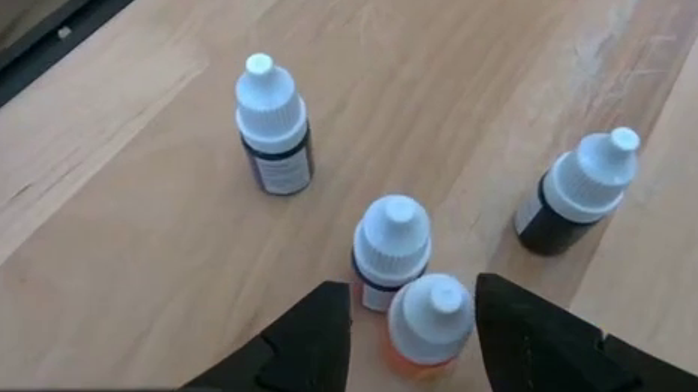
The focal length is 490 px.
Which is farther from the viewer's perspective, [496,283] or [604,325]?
[604,325]

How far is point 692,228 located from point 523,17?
96mm

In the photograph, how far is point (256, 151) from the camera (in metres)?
0.129

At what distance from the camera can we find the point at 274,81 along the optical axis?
0.370 ft

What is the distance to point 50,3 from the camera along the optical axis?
49.1 cm

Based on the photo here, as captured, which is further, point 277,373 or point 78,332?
point 78,332

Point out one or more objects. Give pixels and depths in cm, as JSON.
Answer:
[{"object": "orange bottle", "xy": [427, 322], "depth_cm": 9.5}]

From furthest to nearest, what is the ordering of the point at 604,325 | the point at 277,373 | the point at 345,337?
the point at 604,325 > the point at 345,337 > the point at 277,373

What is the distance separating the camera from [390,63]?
173 millimetres

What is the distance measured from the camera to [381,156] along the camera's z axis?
15.6 centimetres

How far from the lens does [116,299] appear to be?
135 mm

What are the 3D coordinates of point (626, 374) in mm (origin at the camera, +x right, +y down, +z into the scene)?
(36, 23, 60)

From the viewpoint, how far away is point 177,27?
181mm

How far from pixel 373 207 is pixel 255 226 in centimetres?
5.5

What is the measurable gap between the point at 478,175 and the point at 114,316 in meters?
0.113

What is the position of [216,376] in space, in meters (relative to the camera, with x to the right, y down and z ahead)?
(-0.017, 0.023, 0.062)

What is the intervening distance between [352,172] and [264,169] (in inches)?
1.18

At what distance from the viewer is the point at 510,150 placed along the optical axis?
0.157 metres
